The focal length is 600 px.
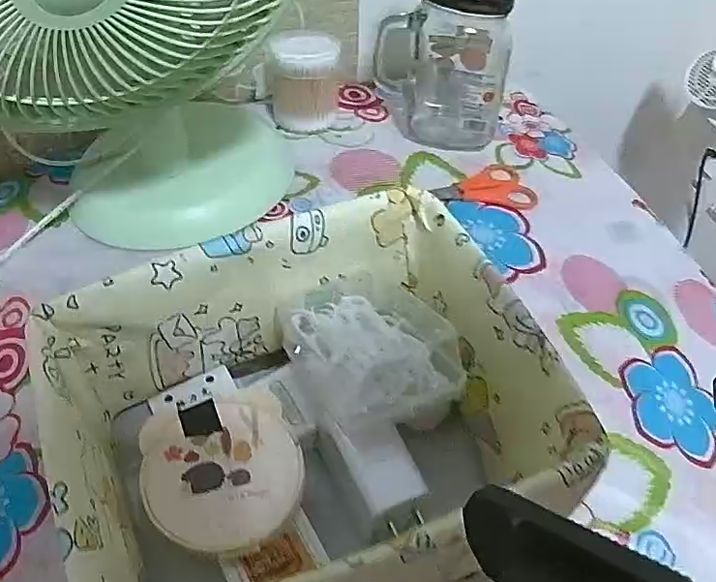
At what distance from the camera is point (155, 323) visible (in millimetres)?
254

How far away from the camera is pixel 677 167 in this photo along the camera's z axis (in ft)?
3.013

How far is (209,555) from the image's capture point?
0.721 ft

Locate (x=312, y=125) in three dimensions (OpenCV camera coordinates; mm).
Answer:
(-34, -141, 489)

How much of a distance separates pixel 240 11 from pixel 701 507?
1.170 feet

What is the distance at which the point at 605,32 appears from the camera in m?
0.649

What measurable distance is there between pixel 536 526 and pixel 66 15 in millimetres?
254

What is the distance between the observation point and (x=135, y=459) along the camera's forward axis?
0.270m

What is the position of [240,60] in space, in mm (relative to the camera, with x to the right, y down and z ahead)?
(-58, -128, 304)

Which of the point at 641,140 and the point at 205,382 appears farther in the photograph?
the point at 641,140

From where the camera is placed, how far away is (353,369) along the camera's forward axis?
239 mm

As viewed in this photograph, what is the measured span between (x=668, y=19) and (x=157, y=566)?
2.758 ft

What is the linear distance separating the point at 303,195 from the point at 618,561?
383 millimetres

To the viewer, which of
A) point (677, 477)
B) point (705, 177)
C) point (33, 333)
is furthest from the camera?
point (705, 177)

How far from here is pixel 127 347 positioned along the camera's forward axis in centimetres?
25.9

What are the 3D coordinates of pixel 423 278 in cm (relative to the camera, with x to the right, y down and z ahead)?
(3.3, -0.7, 30.0)

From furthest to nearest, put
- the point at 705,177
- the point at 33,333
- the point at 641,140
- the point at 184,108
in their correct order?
the point at 641,140
the point at 705,177
the point at 184,108
the point at 33,333

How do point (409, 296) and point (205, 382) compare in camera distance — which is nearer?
point (205, 382)

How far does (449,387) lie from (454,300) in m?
0.052

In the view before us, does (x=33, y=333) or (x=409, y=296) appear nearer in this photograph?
(x=33, y=333)

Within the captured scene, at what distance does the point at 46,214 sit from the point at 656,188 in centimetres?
92.7

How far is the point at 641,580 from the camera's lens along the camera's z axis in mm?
66

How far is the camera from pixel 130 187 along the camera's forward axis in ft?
1.313
